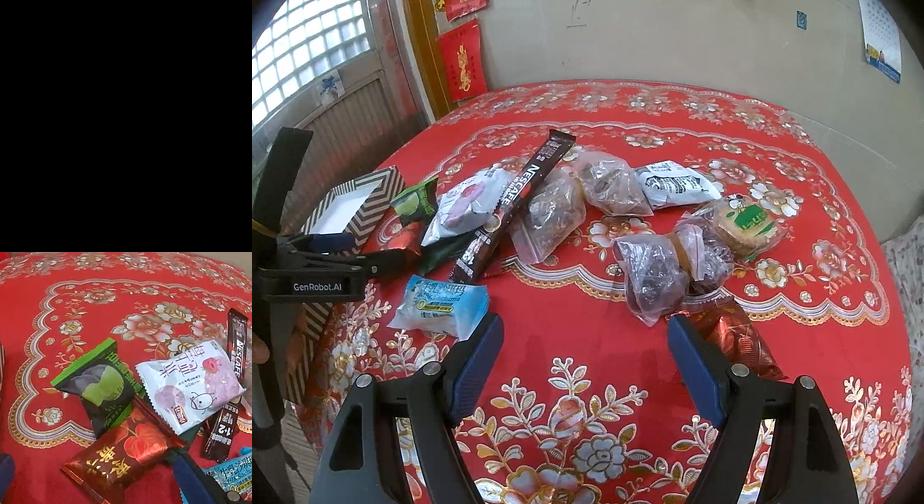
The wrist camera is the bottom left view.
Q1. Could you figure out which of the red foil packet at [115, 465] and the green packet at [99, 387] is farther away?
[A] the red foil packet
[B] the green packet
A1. B

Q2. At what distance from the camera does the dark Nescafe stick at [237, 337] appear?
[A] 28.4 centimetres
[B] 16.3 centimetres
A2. B

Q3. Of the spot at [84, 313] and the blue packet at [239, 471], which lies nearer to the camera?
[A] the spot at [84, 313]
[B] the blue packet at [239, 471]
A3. B

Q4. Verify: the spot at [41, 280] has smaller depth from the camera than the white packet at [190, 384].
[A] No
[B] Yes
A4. A

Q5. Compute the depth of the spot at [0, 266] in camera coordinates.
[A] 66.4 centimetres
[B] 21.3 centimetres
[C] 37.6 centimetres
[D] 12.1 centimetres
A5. C

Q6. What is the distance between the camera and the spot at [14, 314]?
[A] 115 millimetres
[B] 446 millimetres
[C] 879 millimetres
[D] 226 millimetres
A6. D

